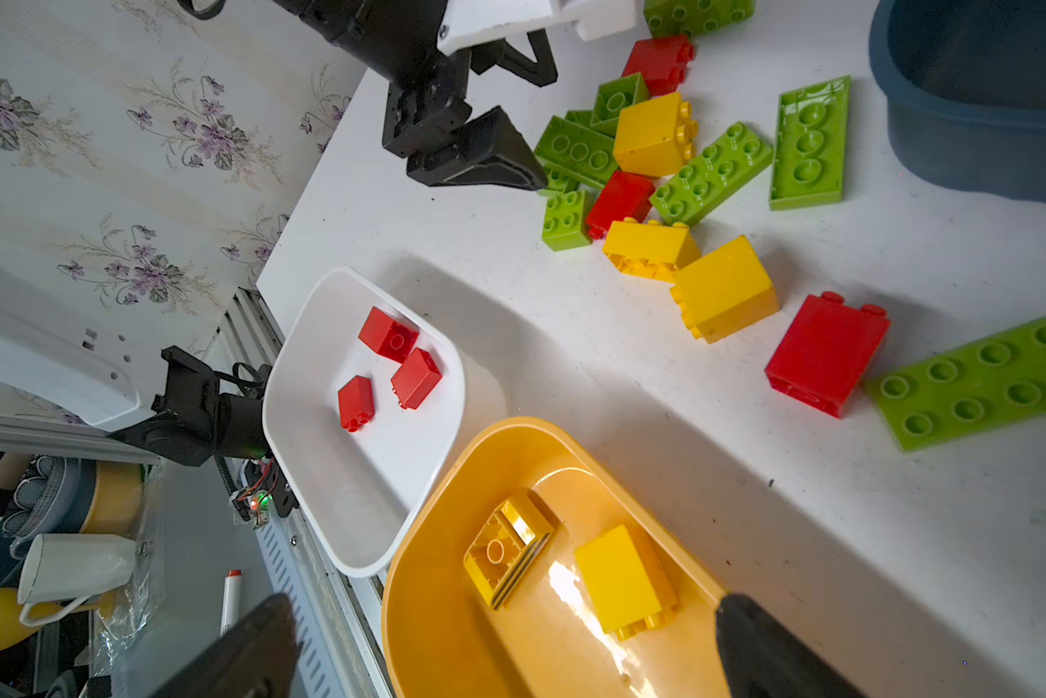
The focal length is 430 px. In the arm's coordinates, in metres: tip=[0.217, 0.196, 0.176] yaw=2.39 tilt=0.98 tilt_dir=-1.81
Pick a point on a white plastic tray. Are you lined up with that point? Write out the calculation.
White plastic tray: pixel (371, 467)
Where the gripper would land if it went straight down: (692, 567)
Error right in the picture ~ -0.264 m
Error up in the picture ~ 0.070 m
Picture right, in the arm's axes = (cos(yaw), sin(yaw)) = (cos(2.39), sin(2.39)) = (-0.731, 0.683)
Picture up, in the arm's axes = (-sin(yaw), cos(yaw)) = (-0.683, -0.731)
Move = error right * picture right + error up * picture up = -0.264 * (-0.731, 0.683) + 0.070 * (-0.683, -0.731) = (0.145, -0.231) m
Target = tip + move = (0.217, 0.196) + (0.145, -0.231) = (0.362, -0.035) m
Length of the move = sqrt(0.145**2 + (-0.231)**2) = 0.273 m
Lined up (within 0.02 m)? 0.273 >= 0.02, so no
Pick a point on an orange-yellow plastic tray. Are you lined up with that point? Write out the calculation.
Orange-yellow plastic tray: pixel (479, 694)
Where the gripper would land if it went straight down: (692, 567)
Error right in the picture ~ -0.125 m
Error up in the picture ~ -0.067 m
Picture right, in the arm's axes = (cos(yaw), sin(yaw)) = (cos(2.39), sin(2.39)) = (-0.731, 0.683)
Picture up, in the arm's axes = (-sin(yaw), cos(yaw)) = (-0.683, -0.731)
Move = error right * picture right + error up * picture up = -0.125 * (-0.731, 0.683) + (-0.067) * (-0.683, -0.731) = (0.137, -0.036) m
Target = tip + move = (0.217, 0.196) + (0.137, -0.036) = (0.354, 0.160) m
Length of the move = sqrt(0.137**2 + (-0.036)**2) = 0.142 m
Lined up (within 0.02 m)? 0.142 >= 0.02, so no
